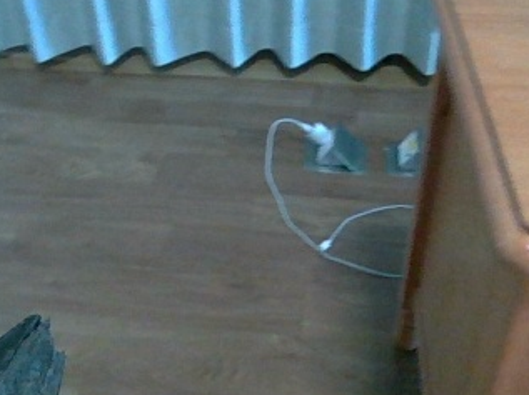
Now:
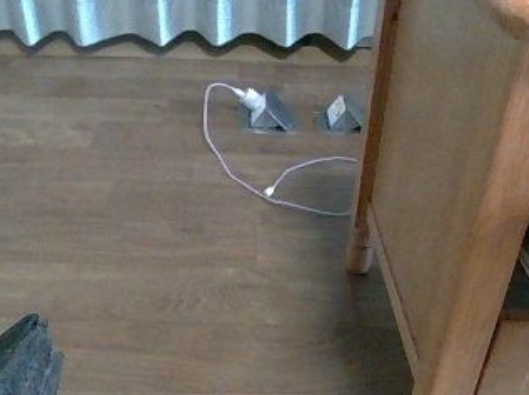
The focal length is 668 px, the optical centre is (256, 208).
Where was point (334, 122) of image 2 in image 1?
[404, 162]
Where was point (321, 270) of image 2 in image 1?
[367, 343]
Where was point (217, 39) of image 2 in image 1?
[292, 61]
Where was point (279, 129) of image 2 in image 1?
[345, 168]
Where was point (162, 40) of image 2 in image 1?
[236, 62]
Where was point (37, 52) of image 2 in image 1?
[115, 69]
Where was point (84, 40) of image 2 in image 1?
[159, 60]
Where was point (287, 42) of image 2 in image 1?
[365, 66]
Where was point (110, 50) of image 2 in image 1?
[186, 69]
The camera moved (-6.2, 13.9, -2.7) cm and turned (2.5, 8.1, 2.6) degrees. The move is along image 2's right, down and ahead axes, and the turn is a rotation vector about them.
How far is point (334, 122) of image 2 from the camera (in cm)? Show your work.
In image 1: (404, 162)
Lens distortion: small
Without the rotation = (404, 162) rotated by (-2.5, -8.1, -2.6) degrees = (306, 188)
Disparity in y = 188 − 122 = 66 px
Pixels from centre = 188 − 208 = -20 px
Depth = (focal length × move down − pixels from centre × move ahead) ÷ disparity = (668 × 13.9 − (-20) × (-2.7)) ÷ 66 = (9285.2 − 54) ÷ 66 = 9231.2 ÷ 66 = 139.9 cm
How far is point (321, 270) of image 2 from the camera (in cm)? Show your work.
In image 1: (367, 343)
Lens distortion: small
Without the rotation = (367, 343) rotated by (-2.5, -8.1, -2.6) degrees = (279, 369)
Disparity in y = 369 − 270 = 99 px
Pixels from centre = 369 − 208 = 161 px
Depth = (focal length × move down − pixels from centre × move ahead) ÷ disparity = (668 × 13.9 − 161 × (-2.7)) ÷ 99 = (9285.2 − (-434.7)) ÷ 99 = 9719.9 ÷ 99 = 98.2 cm
